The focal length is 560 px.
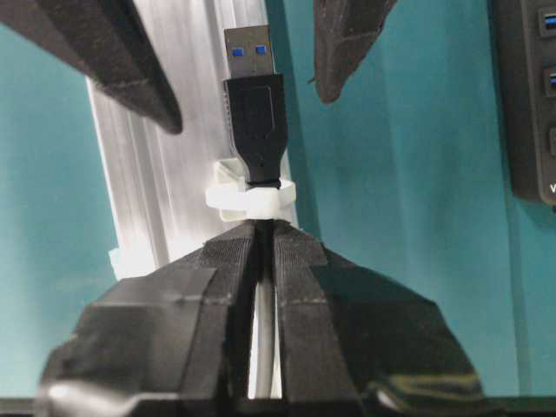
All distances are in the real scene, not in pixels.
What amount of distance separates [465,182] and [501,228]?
0.080 feet

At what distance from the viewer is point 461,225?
0.22m

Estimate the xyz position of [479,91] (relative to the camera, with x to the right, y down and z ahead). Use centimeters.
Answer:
(7.9, -4.8, 21.7)

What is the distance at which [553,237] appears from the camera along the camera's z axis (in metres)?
0.23

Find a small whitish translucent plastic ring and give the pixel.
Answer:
(250, 195)

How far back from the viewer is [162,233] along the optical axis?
186 mm

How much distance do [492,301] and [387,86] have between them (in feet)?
0.32

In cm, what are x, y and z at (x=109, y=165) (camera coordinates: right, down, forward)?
(-5.2, -1.6, 18.0)

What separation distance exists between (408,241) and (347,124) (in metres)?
0.05

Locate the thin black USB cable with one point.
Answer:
[254, 113]

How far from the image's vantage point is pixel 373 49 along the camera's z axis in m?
0.21

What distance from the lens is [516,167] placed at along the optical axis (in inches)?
8.53

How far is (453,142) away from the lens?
219 millimetres

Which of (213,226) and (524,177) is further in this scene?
(524,177)

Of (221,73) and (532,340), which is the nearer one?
(221,73)

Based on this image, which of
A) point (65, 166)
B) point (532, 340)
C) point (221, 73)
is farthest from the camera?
point (532, 340)

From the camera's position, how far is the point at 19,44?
0.651 feet

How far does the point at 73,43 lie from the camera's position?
0.10 meters

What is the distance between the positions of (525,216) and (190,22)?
148mm
